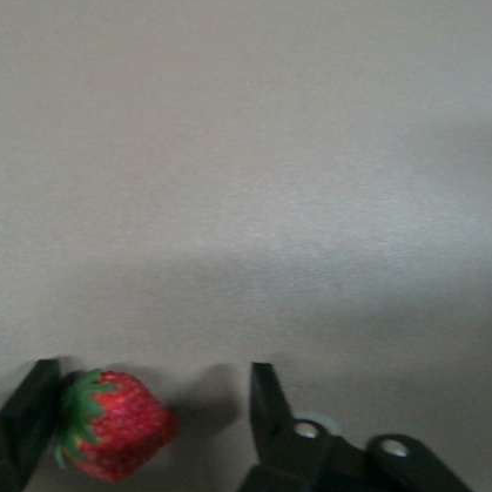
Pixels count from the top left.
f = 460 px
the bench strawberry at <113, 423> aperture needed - 4 cm
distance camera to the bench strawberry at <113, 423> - 13 cm
